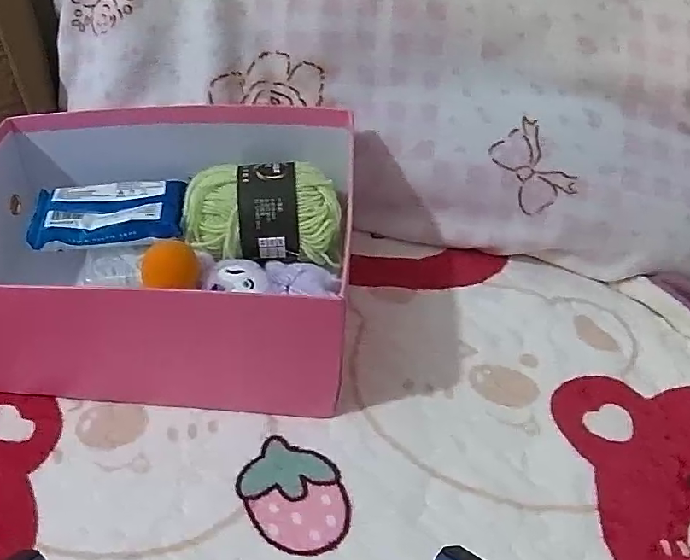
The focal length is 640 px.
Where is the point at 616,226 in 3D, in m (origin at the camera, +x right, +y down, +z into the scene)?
(0.218, -0.051, 0.480)

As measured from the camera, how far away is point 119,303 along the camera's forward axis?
33.1cm

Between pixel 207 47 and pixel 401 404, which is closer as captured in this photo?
pixel 401 404

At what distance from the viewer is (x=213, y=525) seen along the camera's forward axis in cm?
33.9

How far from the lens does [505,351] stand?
1.464ft

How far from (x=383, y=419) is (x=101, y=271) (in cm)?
23.8

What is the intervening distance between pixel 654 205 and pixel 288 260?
0.970 feet

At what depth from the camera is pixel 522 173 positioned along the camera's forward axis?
481 millimetres

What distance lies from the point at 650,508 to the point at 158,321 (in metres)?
0.322

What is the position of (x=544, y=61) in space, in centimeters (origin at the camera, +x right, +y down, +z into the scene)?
(15.8, -17.4, 46.1)

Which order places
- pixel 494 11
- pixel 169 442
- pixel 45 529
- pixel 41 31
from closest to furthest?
pixel 45 529 → pixel 169 442 → pixel 494 11 → pixel 41 31

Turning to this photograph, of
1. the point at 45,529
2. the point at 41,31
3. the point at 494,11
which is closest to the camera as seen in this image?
the point at 45,529

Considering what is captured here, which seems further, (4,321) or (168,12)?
(168,12)

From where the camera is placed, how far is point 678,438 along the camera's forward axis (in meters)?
0.393

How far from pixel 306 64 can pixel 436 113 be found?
0.106m

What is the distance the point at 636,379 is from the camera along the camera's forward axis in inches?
16.98

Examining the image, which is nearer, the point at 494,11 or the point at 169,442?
the point at 169,442

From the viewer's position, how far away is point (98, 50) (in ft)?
1.598

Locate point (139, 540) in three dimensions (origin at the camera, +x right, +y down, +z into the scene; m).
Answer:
(-0.116, 0.148, 0.328)

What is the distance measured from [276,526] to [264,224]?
0.696 feet

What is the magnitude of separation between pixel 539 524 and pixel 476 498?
0.042m

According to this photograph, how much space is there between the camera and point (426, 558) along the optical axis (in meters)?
0.328

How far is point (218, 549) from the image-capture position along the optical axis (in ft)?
1.074
